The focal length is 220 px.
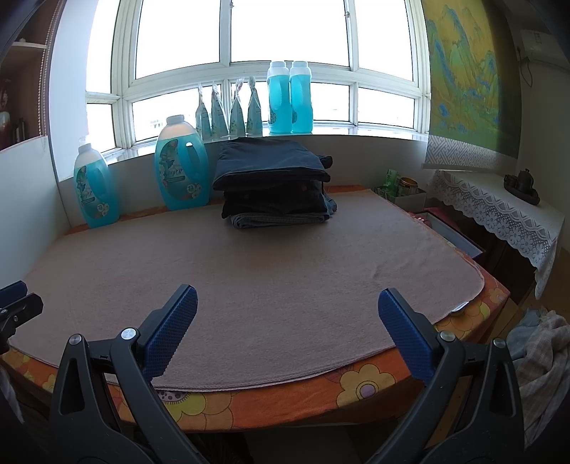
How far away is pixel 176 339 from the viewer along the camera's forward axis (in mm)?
80

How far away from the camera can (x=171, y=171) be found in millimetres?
549

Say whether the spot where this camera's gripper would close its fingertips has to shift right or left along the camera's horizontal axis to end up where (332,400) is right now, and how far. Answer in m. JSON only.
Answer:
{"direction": "right", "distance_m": 0.046}

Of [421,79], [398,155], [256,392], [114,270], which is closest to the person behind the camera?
[256,392]

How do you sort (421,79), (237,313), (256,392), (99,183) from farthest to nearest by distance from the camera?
(421,79), (99,183), (237,313), (256,392)

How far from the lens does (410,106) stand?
1.475 metres

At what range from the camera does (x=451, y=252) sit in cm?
38.1

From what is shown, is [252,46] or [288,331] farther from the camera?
[252,46]

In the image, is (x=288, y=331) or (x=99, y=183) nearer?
(x=288, y=331)

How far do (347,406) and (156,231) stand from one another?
21.17 inches

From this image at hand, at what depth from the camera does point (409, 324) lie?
0.241 feet

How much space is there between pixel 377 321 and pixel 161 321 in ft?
0.870

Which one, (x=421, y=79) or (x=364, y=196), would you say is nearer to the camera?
(x=364, y=196)

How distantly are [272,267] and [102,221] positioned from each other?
0.610m

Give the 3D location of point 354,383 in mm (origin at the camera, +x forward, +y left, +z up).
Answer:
(182, -73, -169)

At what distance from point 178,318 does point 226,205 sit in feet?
1.359

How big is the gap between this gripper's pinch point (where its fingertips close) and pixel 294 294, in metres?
0.193

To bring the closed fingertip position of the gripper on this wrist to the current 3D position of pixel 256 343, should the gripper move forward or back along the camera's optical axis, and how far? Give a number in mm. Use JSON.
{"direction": "forward", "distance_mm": 104}

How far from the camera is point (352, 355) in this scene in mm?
213

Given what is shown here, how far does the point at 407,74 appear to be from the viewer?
1310 millimetres

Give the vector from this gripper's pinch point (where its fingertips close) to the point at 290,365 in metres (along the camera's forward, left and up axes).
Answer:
(0.078, -0.004, -0.118)

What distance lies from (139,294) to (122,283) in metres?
0.061

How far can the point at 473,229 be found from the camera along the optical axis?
69.4cm

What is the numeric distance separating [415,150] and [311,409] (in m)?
0.941

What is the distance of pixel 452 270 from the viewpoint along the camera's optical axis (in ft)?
1.075

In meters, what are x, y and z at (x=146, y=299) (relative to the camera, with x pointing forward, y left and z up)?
(0.285, 0.221, -0.118)

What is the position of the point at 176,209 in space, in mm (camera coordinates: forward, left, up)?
(605, 330, 48)
